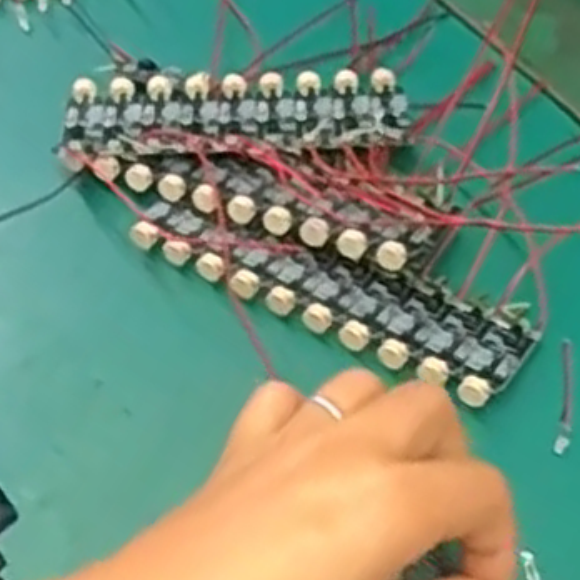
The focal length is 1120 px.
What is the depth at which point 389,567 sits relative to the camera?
0.933 feet

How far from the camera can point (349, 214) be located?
430 millimetres

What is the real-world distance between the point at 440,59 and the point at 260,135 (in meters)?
0.096

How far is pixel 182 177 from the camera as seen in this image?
450mm

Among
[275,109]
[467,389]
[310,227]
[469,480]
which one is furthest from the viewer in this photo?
[275,109]

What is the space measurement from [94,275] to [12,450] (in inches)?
3.23

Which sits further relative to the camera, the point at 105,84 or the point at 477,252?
the point at 105,84

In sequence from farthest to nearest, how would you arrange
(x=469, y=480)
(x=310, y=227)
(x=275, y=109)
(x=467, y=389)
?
1. (x=275, y=109)
2. (x=310, y=227)
3. (x=467, y=389)
4. (x=469, y=480)

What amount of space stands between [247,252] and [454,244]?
7.8 centimetres

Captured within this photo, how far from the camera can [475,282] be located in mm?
419

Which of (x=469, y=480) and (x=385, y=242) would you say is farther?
(x=385, y=242)

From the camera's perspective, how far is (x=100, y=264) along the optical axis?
43.8cm

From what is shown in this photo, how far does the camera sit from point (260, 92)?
481 millimetres

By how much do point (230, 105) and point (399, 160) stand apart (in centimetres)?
7.7

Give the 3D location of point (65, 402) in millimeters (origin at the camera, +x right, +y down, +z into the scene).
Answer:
(-81, 40, 401)

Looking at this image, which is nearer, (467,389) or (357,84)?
(467,389)

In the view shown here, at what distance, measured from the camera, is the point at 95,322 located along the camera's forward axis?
422mm

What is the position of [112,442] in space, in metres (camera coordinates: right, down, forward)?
(-0.062, 0.053, 0.389)

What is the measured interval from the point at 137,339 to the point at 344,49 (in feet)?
0.577

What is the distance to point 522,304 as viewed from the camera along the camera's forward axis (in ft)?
1.344

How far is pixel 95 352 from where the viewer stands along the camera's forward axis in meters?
0.414

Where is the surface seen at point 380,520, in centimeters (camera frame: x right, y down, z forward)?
(2.3, 5.8, 28.0)

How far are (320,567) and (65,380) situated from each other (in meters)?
0.164
